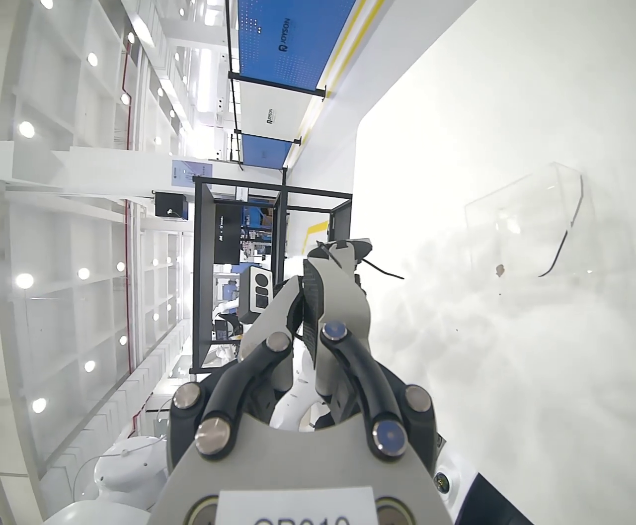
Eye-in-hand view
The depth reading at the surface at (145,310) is 14.6 feet.
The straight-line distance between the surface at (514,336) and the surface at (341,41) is 9.1 feet.
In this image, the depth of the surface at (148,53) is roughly 12.2 feet.
